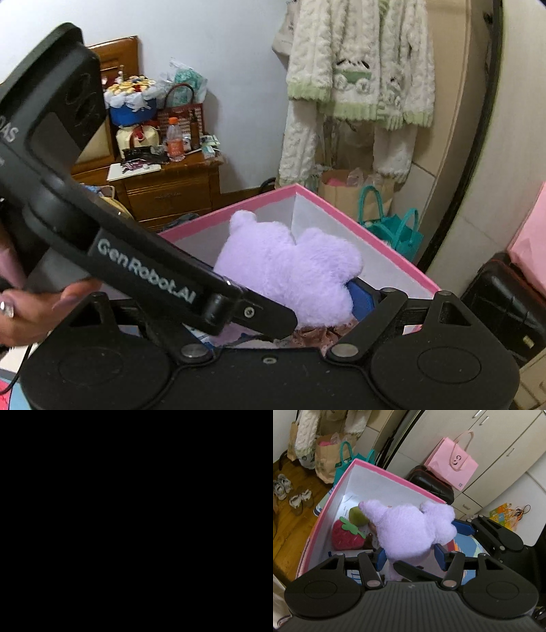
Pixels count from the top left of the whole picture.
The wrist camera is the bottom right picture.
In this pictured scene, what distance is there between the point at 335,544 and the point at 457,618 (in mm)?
195

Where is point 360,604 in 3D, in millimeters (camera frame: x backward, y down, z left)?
(-44, 35, 20)

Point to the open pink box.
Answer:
[392,473]

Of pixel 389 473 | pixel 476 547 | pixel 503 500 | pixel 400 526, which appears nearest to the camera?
pixel 400 526

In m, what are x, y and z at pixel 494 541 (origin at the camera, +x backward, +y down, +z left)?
(-0.129, 0.025, -0.100)

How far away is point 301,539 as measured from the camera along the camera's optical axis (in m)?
0.649

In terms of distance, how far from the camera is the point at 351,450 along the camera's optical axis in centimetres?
76.0

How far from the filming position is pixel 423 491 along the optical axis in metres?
0.249

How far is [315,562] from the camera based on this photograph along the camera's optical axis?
0.119 m

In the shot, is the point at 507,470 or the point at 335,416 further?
the point at 507,470

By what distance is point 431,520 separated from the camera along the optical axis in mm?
147

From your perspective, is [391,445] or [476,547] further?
[391,445]

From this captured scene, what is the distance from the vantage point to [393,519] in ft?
0.444

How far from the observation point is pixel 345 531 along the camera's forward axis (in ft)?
0.627

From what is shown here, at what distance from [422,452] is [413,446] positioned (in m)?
0.078

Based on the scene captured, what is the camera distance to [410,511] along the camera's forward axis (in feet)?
0.458

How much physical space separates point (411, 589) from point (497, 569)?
2.35 inches

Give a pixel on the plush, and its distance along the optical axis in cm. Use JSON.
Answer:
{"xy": [409, 530], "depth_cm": 13.6}

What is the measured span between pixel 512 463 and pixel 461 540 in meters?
0.935
